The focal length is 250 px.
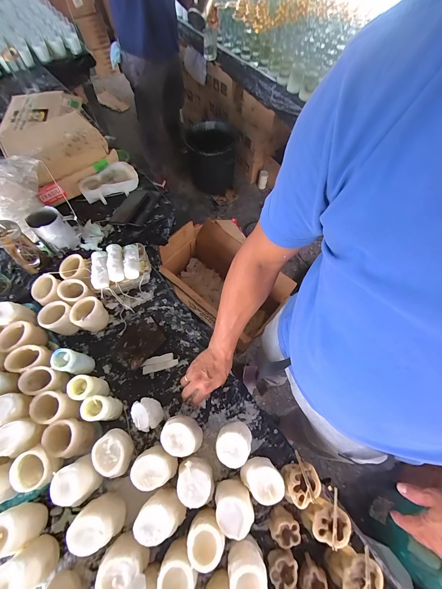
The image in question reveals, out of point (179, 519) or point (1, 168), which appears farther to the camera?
point (1, 168)

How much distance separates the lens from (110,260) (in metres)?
0.66

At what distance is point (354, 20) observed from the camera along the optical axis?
1.37 meters

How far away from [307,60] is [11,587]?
1929 mm

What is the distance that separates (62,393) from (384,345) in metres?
0.62

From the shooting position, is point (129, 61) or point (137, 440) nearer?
point (137, 440)

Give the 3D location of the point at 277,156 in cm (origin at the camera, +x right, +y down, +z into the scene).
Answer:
(42.1, -102.7, 189.0)

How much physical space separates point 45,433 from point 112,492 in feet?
0.61

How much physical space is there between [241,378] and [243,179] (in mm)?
1366

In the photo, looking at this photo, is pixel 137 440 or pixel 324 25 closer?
pixel 137 440

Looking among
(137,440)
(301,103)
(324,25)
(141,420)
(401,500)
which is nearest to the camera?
(141,420)

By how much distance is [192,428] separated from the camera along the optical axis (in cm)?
53.1

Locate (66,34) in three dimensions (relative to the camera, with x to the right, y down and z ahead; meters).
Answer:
(-0.763, -1.289, 1.257)

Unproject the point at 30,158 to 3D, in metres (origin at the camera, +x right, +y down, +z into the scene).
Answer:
(-0.481, -0.345, 0.642)

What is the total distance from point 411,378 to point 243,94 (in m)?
1.83

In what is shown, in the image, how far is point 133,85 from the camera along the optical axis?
139.4 cm

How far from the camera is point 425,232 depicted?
6.94 inches

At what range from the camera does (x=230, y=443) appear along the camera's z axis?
0.50 metres

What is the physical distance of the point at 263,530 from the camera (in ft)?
1.71

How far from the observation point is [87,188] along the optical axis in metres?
0.81

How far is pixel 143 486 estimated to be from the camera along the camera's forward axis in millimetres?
464

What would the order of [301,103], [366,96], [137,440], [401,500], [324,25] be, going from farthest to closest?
1. [324,25]
2. [301,103]
3. [401,500]
4. [137,440]
5. [366,96]

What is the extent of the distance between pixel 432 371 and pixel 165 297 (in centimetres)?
62.2
